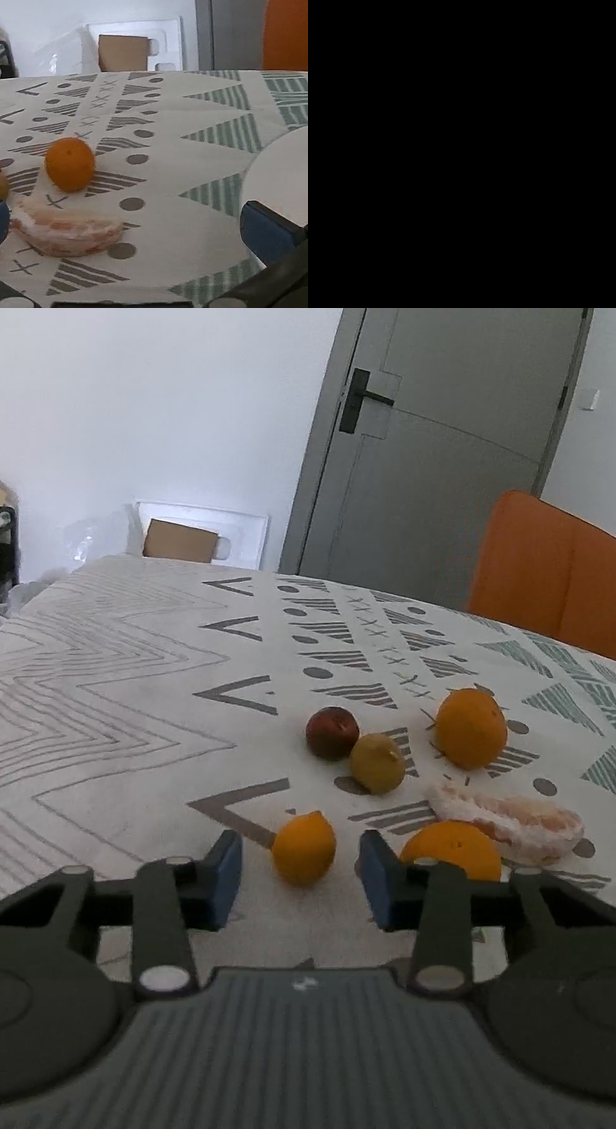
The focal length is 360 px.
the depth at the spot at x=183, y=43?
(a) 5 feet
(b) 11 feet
a
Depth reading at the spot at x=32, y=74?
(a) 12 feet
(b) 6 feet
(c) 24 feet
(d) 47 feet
b
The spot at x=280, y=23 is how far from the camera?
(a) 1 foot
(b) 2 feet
b
